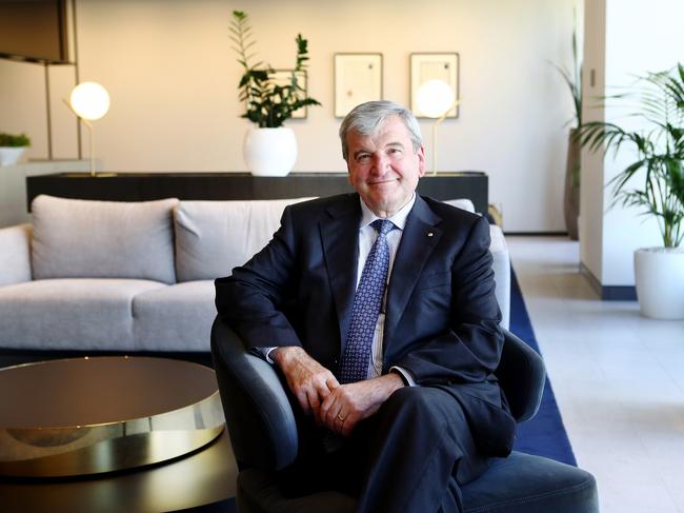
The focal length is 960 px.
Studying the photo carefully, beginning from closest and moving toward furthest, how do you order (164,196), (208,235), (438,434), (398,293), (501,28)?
1. (438,434)
2. (398,293)
3. (208,235)
4. (164,196)
5. (501,28)

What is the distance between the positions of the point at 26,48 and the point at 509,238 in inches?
219

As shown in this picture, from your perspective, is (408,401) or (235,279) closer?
(408,401)

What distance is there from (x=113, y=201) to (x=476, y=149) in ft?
19.4

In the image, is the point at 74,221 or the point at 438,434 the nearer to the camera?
the point at 438,434

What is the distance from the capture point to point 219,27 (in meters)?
10.9

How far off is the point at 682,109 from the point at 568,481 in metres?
4.40

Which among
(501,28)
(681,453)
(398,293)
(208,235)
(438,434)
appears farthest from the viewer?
(501,28)

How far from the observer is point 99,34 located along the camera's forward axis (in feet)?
36.2

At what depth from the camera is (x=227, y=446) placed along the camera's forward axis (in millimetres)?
2961

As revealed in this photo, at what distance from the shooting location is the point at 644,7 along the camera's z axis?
6637mm

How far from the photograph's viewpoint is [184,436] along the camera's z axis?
2852mm

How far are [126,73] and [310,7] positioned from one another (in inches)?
88.5

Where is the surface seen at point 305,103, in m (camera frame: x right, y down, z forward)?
(-0.22, -0.92, 5.75)

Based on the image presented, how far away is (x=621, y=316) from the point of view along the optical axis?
251 inches

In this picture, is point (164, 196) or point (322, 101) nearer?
point (164, 196)

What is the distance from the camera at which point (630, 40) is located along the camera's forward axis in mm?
6691

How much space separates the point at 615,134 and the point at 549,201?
4.56m

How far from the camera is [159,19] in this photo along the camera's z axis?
10.9 meters

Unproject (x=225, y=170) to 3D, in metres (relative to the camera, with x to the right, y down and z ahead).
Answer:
(-1.37, -1.02, 11.31)

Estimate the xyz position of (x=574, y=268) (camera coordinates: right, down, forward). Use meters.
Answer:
(2.09, 0.10, 8.63)

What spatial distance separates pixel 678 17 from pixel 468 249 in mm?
4776

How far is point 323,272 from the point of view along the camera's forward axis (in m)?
2.64
